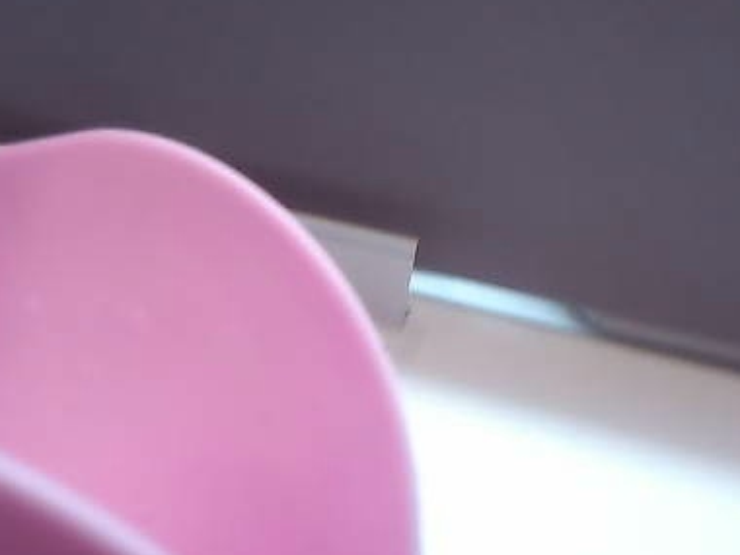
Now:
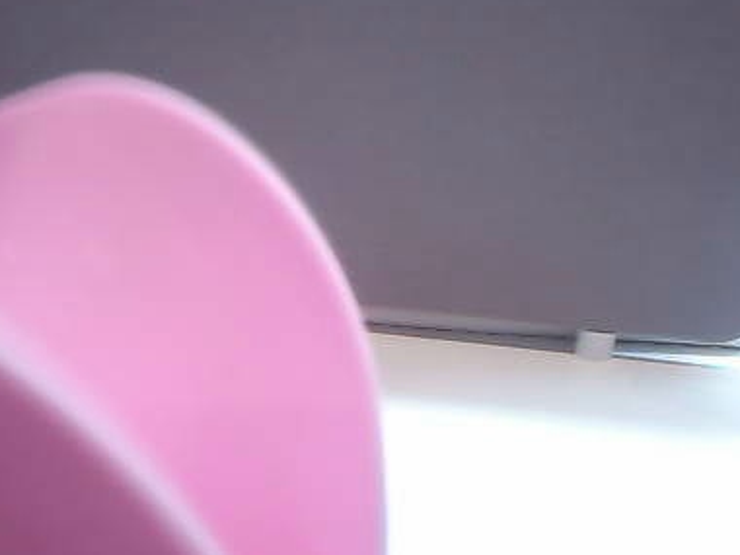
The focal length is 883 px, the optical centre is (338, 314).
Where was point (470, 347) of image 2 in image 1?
out of view
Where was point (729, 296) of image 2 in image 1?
out of view
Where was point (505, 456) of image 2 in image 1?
out of view
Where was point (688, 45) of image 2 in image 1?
out of view
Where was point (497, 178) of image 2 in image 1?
out of view
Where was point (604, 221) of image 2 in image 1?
out of view
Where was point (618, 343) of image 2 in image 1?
out of view
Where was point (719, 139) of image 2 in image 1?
out of view
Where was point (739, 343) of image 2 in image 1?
out of view
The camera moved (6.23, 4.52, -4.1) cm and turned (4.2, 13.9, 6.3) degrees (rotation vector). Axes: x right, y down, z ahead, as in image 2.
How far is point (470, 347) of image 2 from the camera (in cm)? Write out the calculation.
Match in image 1: out of view, so can't triangulate
Depth by eye ~ 59.8 cm
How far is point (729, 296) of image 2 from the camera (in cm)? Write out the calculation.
Match in image 1: out of view, so can't triangulate
Depth by eye ~ 56.6 cm
